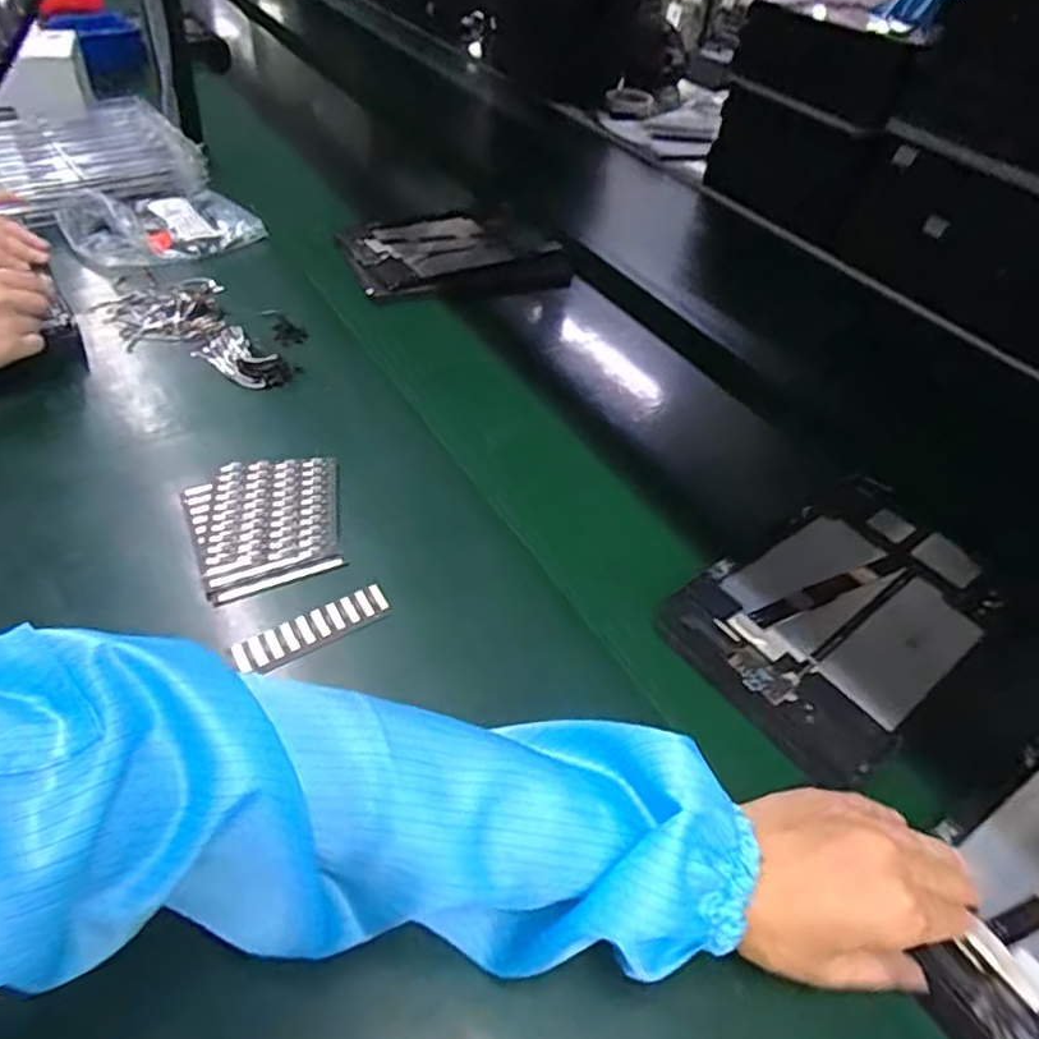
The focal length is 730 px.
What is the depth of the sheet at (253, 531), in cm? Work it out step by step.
Edges: (184, 520), (339, 478)
Real size ~ 11.6 cm
Apparent size = sqrt((339 - 184)**2 + (520 - 478)**2) = 161 px
Distance = focal length * real size / apparent size = 730 * 11.6 / 161 = 52.6 cm
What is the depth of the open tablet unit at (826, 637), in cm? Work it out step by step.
Edges: (939, 533), (755, 728)
Real size ~ 18.4 cm
Apparent size = sqrt((939 - 755)**2 + (728 - 533)**2) = 268 px
Distance = focal length * real size / apparent size = 730 * 18.4 / 268 = 50.1 cm
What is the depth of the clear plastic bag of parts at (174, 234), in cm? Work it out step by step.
Edges: (60, 234), (268, 232)
Real size ~ 23.4 cm
Apparent size = sqrt((268 - 60)**2 + (234 - 232)**2) = 208 px
Distance = focal length * real size / apparent size = 730 * 23.4 / 208 = 82.1 cm
